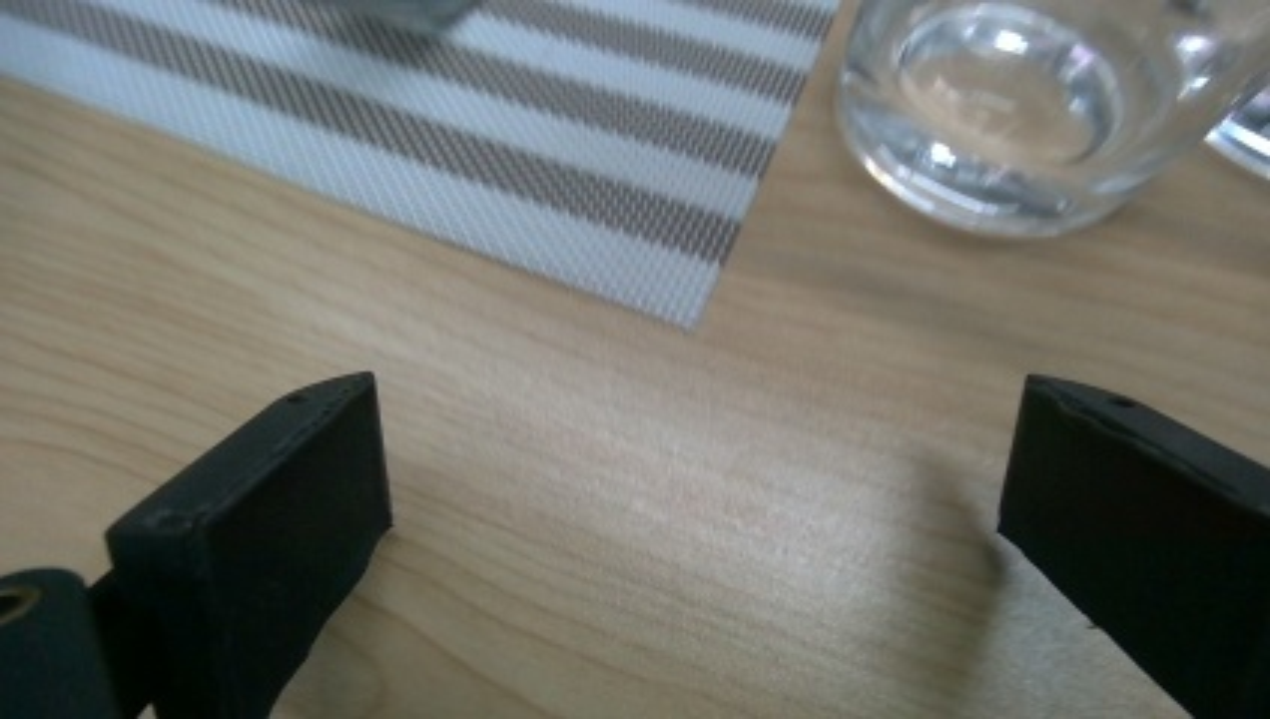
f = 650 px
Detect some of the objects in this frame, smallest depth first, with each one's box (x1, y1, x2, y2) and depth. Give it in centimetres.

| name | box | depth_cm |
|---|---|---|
| clear glass cup | [839, 0, 1270, 237] | 13.1 |
| gray striped placemat | [0, 0, 836, 327] | 13.4 |

